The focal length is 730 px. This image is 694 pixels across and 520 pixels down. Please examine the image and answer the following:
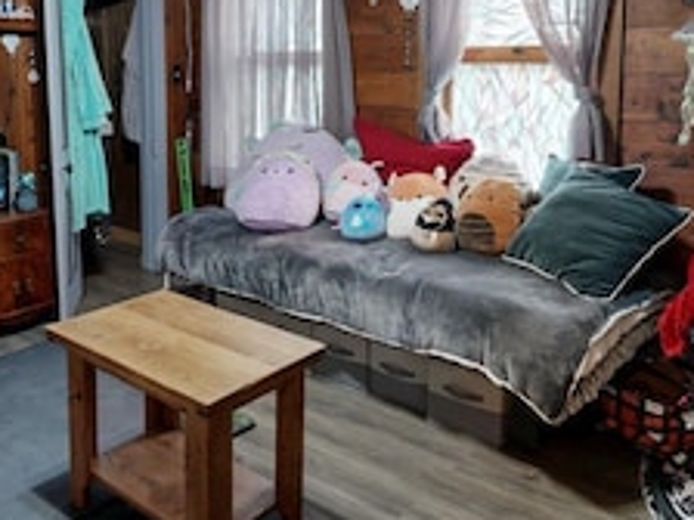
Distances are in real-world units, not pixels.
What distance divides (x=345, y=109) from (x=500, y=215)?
1.14m

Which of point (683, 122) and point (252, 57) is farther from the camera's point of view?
point (252, 57)

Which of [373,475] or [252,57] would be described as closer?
[373,475]

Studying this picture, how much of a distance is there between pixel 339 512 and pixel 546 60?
2.06 m

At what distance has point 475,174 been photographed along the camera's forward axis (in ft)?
10.8

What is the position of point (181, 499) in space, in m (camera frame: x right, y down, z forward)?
(-0.48, 0.65, 2.14)

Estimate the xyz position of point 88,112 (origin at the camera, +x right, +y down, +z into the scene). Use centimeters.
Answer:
(-142, -81, 376)

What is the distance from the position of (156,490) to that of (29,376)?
129cm

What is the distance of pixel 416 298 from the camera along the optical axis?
282cm

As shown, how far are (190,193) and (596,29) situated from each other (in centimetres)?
263

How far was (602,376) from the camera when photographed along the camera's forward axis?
2.61 meters

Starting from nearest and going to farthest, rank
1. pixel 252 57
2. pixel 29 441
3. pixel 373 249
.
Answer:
pixel 29 441 → pixel 373 249 → pixel 252 57

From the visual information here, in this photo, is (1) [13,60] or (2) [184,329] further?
(1) [13,60]

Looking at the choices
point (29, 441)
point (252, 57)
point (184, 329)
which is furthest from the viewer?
point (252, 57)

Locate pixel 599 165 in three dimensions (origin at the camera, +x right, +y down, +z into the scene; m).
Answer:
(0.99, -0.41, 3.08)

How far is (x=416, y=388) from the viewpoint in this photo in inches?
117

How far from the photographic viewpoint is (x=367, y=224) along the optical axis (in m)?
3.24

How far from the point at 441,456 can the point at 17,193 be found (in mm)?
2359

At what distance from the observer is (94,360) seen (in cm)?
207

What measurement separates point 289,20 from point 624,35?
5.71ft

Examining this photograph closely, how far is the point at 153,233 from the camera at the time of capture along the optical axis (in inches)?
181

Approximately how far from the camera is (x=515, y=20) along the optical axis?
3309 millimetres

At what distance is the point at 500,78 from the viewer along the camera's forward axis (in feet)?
11.3
